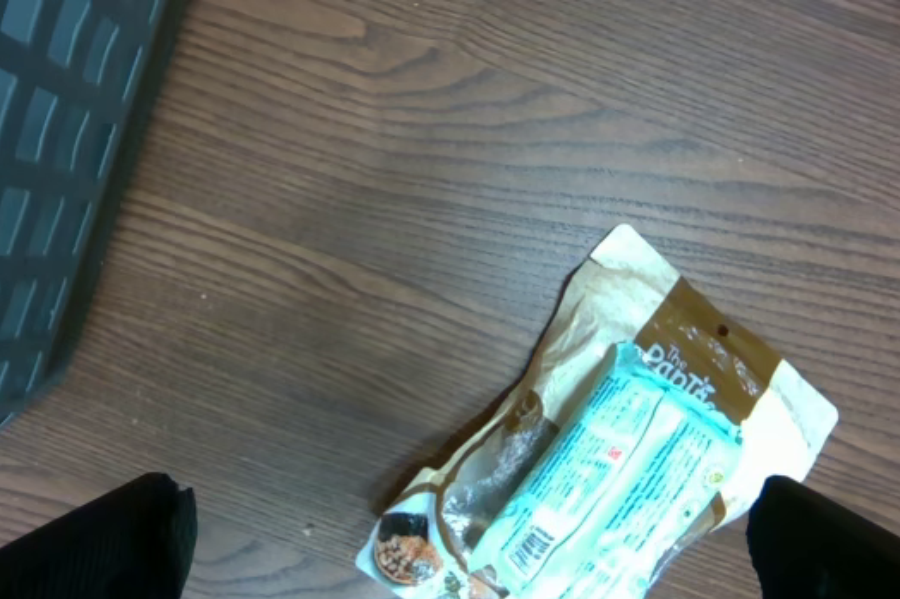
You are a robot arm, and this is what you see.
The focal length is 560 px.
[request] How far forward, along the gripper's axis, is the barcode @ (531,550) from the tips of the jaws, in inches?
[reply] 4.3 inches.
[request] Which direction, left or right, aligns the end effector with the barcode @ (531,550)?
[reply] Right.
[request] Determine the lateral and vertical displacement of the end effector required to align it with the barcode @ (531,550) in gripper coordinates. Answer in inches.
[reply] Right by 1.5 inches; down by 5.5 inches.
